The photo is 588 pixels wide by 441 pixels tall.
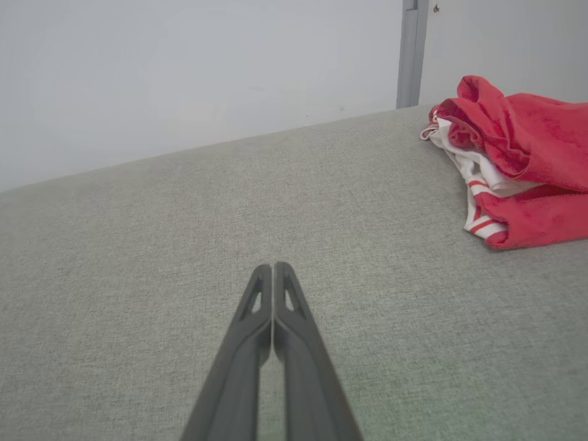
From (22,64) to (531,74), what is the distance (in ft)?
3.07

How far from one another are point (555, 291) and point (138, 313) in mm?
239

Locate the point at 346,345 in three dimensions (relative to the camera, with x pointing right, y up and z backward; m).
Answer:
(0.027, -0.065, -0.160)

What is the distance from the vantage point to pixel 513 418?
0.13 m

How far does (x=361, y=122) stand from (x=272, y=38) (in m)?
0.24

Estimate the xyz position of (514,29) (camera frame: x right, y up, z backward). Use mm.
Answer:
(409, 356, -577)

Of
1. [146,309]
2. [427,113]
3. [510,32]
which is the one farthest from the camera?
[510,32]

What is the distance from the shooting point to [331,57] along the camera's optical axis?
1.678 feet

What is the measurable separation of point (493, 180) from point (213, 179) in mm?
229

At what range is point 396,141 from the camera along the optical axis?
314 millimetres

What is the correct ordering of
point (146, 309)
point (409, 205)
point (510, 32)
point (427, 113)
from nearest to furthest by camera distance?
point (146, 309)
point (409, 205)
point (427, 113)
point (510, 32)

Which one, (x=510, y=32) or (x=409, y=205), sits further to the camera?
(x=510, y=32)

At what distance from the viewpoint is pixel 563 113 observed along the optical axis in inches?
9.36

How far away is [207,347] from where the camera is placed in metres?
0.17

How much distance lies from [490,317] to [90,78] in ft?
1.97

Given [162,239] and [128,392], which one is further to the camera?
[162,239]

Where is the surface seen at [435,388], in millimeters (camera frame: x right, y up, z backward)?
(65, -77, -143)

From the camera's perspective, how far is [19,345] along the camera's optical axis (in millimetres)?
176

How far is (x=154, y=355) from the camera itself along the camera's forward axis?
165mm

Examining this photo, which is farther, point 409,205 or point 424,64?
point 424,64

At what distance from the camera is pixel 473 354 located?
0.496ft

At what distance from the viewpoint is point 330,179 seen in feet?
0.88

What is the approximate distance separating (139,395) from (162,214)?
0.15 m
